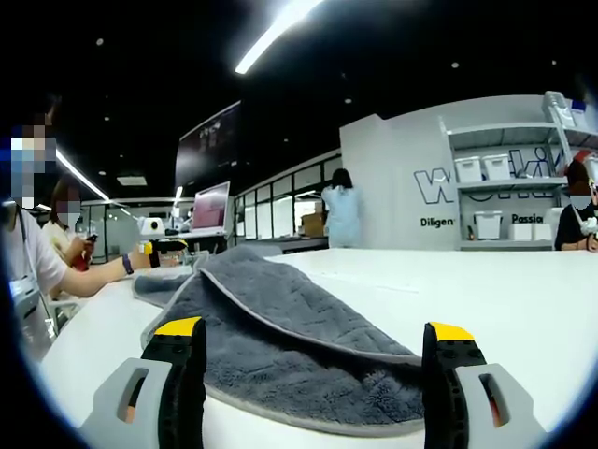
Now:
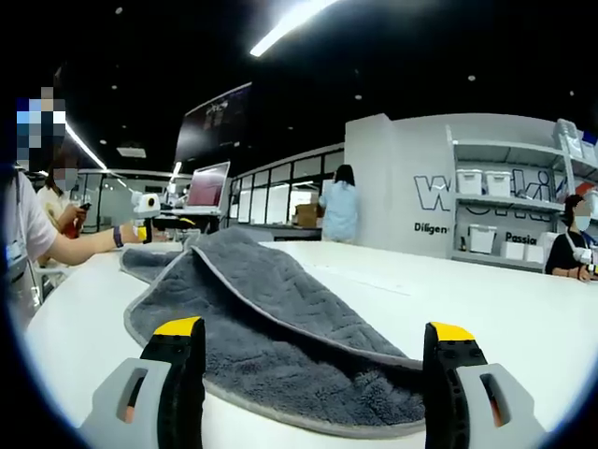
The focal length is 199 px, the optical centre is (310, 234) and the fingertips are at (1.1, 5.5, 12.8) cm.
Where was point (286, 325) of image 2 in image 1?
[294, 334]
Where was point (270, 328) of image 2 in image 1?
[280, 339]
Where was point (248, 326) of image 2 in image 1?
[259, 339]
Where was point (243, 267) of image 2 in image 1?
[250, 283]
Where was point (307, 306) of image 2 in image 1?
[315, 314]
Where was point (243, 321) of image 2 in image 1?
[254, 334]
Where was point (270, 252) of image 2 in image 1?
[276, 266]
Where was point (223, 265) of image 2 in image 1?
[230, 283]
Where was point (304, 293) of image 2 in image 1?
[310, 302]
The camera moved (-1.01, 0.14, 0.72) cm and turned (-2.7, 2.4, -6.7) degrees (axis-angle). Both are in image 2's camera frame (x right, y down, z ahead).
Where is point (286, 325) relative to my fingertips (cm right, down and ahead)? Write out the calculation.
Match in image 1: (294, 334)
Lens distortion: small
With the camera's turn undone = (294, 334) rotated by (2.7, -2.4, 6.7) degrees = (275, 320)
Shift in x = 275 - 286 = -11 px
Pixels from centre = 275 - 310 = -35 px
Depth = (focal length · move right - pixels from centre · move ahead) / shift = (199 · (-1.01) - (-35) · 0.72) / (-11) = (-200.99 - (-25.2)) / (-11) = -175.79 / (-11) = 16.0 cm
Right of the camera ≈ -2.1 cm
Down from the camera ≈ 7.9 cm
Offset = (right, down, depth) - fingertips = (-2.1, 7.9, 16.0) - (1.1, 5.5, 12.8) = (-3.2, 2.4, 3.2) cm
Would closing now pinch that exact spot? no
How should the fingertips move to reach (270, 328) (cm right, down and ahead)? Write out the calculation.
Match in image 1: (280, 339)
Lens distortion: too large to triangulate
Depth ≈ 16.8 cm
Right of the camera ≈ -3.8 cm
Down from the camera ≈ 8.8 cm
Offset = (right, down, depth) - fingertips = (-3.8, 8.8, 16.8) - (1.1, 5.5, 12.8) = (-4.9, 3.3, 4.0) cm
Would closing now pinch that exact spot? no
